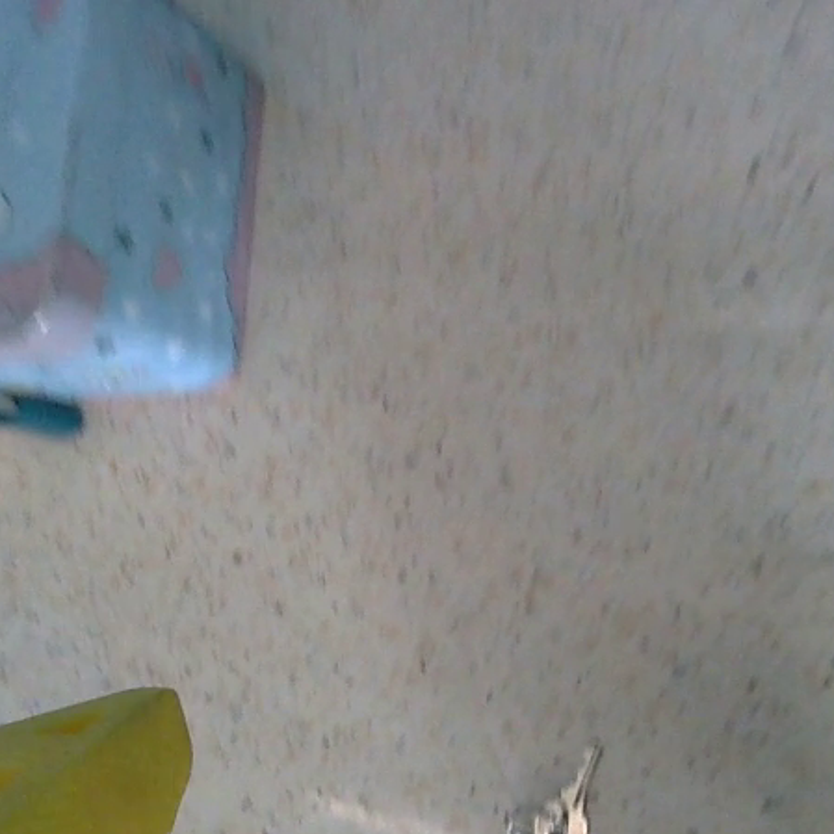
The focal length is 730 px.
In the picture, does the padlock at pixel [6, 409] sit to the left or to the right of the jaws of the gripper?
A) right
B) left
B
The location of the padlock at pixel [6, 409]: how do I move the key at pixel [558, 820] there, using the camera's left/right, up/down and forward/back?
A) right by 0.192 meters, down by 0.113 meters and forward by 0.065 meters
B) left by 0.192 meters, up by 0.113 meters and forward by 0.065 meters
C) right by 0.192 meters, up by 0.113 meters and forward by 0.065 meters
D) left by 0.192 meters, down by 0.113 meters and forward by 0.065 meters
B
